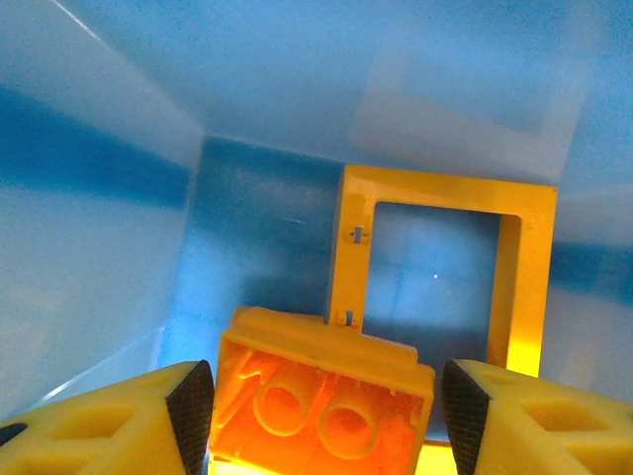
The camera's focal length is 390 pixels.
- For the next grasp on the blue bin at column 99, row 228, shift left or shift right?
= left
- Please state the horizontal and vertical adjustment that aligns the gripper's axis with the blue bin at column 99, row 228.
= 5.4 centimeters left and 3.5 centimeters up
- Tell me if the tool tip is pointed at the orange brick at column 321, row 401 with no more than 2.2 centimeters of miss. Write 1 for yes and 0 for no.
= 1
